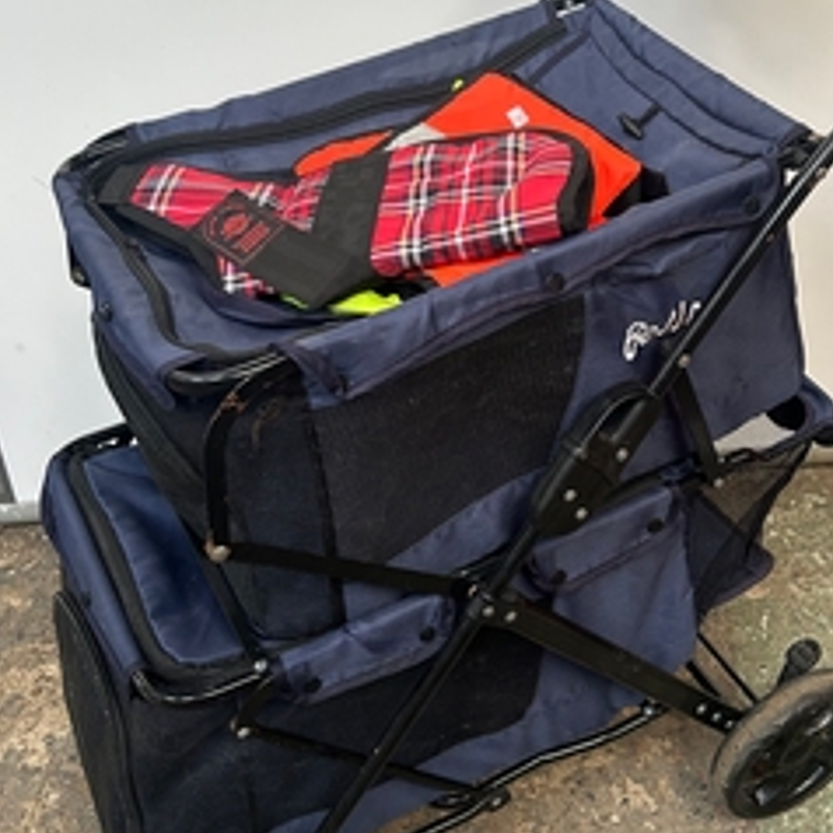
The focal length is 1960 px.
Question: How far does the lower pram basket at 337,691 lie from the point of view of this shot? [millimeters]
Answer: 1312mm.

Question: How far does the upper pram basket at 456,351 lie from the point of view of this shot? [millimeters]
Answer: 1231mm.

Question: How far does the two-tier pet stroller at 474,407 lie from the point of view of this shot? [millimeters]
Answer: 1255mm.

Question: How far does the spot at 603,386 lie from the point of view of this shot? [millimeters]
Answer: 1291mm.

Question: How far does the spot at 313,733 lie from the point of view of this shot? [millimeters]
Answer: 1352mm.

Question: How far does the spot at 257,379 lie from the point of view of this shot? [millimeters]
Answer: 1166mm.

